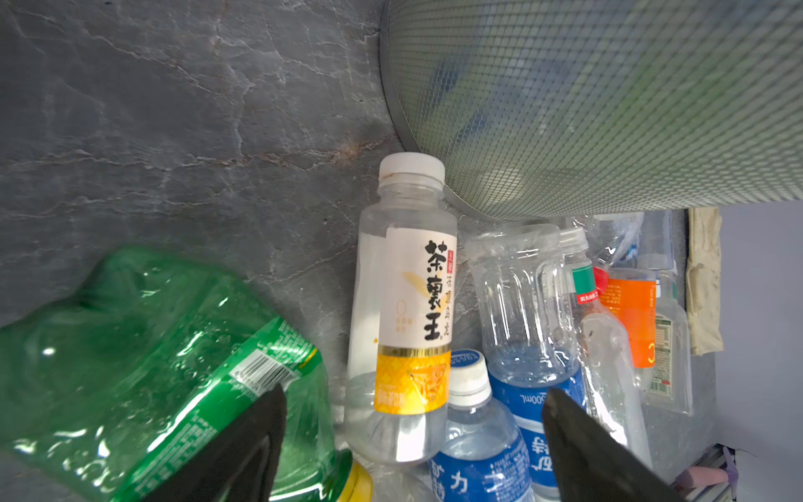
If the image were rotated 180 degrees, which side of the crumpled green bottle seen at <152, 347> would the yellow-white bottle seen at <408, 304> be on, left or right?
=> left
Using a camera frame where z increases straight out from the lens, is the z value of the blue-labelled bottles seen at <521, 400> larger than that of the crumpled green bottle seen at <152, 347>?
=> yes
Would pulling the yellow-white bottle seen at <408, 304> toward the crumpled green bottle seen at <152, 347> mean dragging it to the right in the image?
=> no
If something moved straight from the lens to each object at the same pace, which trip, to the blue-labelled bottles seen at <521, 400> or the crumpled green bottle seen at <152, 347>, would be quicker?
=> the crumpled green bottle
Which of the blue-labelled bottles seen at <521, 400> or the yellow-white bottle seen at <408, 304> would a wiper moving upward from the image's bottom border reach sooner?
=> the blue-labelled bottles
